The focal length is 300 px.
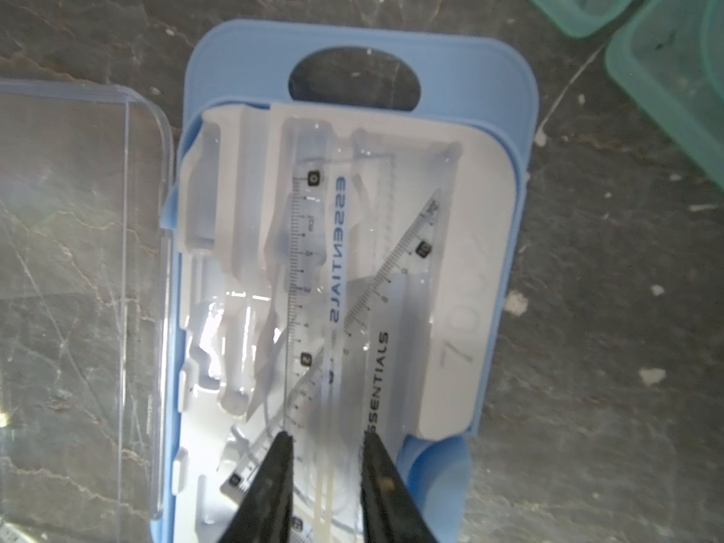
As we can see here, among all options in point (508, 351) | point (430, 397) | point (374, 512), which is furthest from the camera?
point (508, 351)

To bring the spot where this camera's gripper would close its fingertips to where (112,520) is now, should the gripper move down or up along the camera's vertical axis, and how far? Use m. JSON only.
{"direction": "down", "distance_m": 0.050}

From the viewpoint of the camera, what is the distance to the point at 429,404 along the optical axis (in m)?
0.093

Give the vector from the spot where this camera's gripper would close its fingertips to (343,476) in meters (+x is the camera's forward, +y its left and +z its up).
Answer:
(0.001, -0.003, -0.010)

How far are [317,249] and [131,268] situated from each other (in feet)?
0.253

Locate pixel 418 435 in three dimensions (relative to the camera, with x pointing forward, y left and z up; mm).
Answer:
(95, -17, -47)

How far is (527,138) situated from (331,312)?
0.072m

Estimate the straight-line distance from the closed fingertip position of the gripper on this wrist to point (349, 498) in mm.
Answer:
17

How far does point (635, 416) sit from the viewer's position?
0.117 meters

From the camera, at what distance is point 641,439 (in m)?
0.118

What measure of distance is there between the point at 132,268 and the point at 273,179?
7.0cm

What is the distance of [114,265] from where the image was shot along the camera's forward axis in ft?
0.348

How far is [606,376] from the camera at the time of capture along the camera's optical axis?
11.5 cm

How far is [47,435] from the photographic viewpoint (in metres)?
0.116

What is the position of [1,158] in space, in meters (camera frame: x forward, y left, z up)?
(0.100, 0.135, 0.040)

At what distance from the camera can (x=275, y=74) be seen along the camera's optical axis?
0.086 m

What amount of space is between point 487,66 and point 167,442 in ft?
0.523

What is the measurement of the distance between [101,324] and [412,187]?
12.5 centimetres

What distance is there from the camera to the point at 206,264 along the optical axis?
0.091 meters

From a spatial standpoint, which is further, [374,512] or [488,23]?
[488,23]

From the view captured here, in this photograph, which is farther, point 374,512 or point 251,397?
point 251,397

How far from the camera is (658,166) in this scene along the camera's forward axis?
0.105 meters

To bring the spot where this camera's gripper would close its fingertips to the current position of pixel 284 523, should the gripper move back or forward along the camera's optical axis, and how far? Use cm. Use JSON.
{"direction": "back", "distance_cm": 1.8}

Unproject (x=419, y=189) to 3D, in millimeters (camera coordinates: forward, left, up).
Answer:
(85, -15, 21)

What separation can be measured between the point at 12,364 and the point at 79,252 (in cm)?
5.7

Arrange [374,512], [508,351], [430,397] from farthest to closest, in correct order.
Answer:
[508,351], [430,397], [374,512]

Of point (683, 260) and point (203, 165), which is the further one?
point (683, 260)
